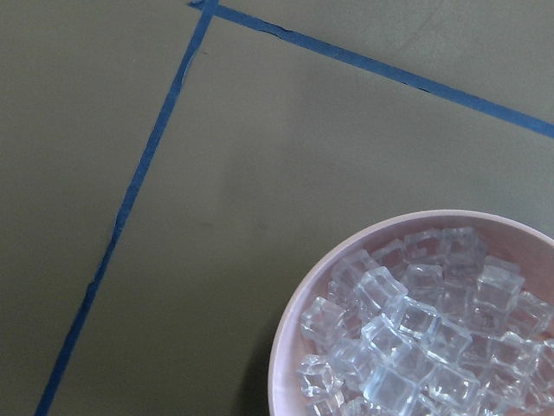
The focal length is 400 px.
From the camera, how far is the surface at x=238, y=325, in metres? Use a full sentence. From where the picture was taken, the surface at x=238, y=325 is about 0.328 metres away.
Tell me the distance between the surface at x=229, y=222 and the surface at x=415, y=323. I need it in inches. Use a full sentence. Going straight from the surface at x=229, y=222 to the surface at x=415, y=323 covers 6.3 inches.
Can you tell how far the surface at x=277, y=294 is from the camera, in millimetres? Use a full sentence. Looking through the camera, the surface at x=277, y=294 is about 326 millimetres away.
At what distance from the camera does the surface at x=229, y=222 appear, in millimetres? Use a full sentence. The z-distance from the camera to the surface at x=229, y=222 is 332 millimetres.
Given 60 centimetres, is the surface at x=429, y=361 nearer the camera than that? Yes
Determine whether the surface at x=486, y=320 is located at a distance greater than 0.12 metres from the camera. Yes
